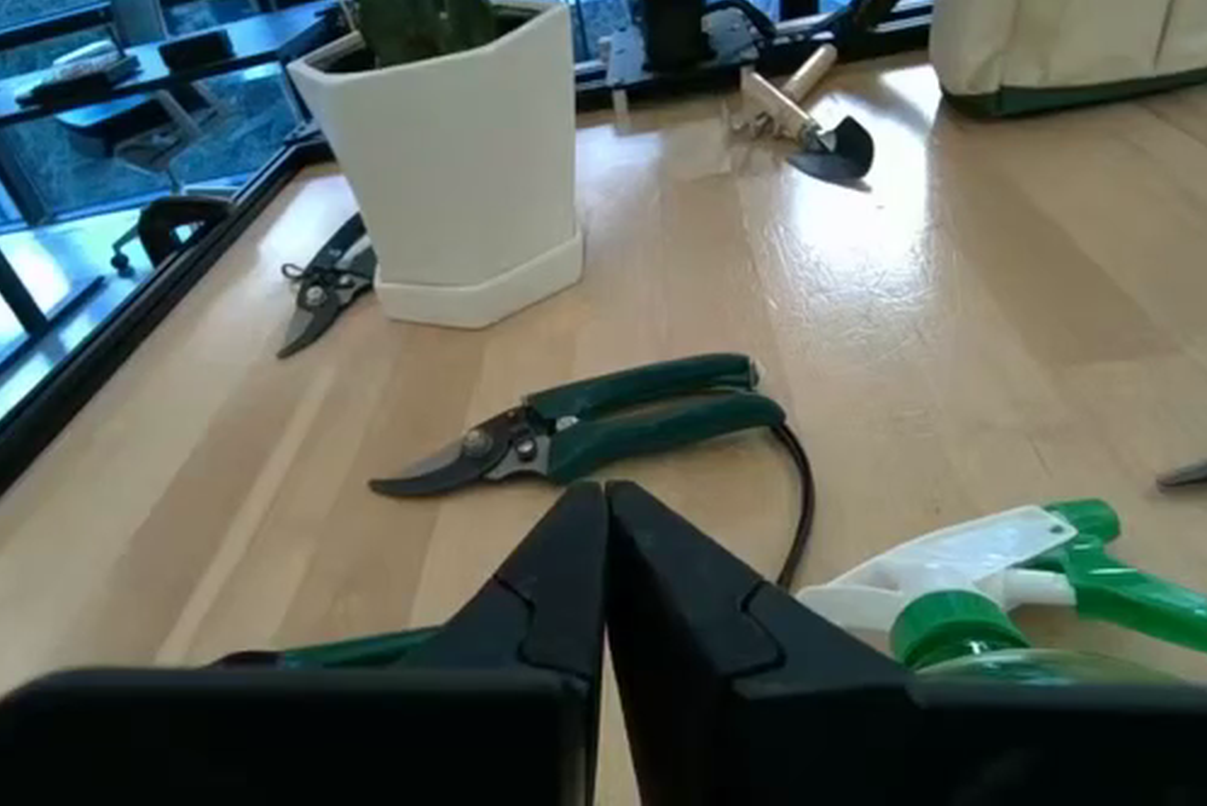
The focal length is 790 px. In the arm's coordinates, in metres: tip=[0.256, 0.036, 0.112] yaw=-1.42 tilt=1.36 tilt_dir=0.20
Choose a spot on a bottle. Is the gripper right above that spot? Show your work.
Bottle: at (1026, 589)
Going straight down, the gripper lands: below the image
Offset right in the image ~ 0.101 m
Offset up in the image ~ 0.059 m
Image right, in the arm's axes = (cos(yaw), sin(yaw)) = (cos(-1.42), sin(-1.42)) = (0.150, -0.989)
Image up, in the arm's axes = (-sin(yaw), cos(yaw)) = (0.989, 0.150)
Move = offset right * image right + offset up * image up = 0.101 * (0.150, -0.989) + 0.059 * (0.989, 0.150) = (0.074, -0.091) m
Goal = tip + move = (0.256, 0.036) + (0.074, -0.091) = (0.330, -0.055) m
Length of the move = sqrt(0.074**2 + (-0.091)**2) = 0.117 m
Lined up (within 0.02 m)? 0.117 >= 0.02, so no
